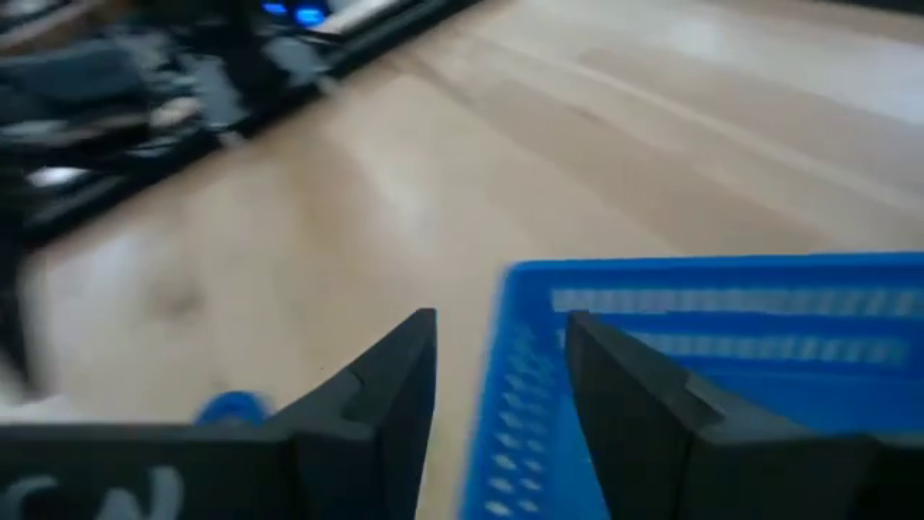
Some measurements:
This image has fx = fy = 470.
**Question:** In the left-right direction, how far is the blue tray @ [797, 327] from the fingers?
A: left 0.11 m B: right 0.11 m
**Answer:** B

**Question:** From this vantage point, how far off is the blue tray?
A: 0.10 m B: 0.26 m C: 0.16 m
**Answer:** C

